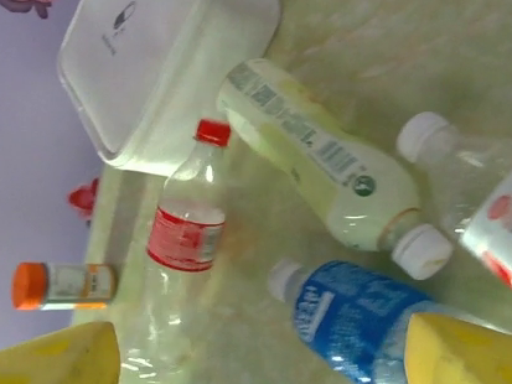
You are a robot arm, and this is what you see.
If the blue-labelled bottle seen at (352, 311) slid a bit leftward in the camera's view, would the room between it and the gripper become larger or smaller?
smaller

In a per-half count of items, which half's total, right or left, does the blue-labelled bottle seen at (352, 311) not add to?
left

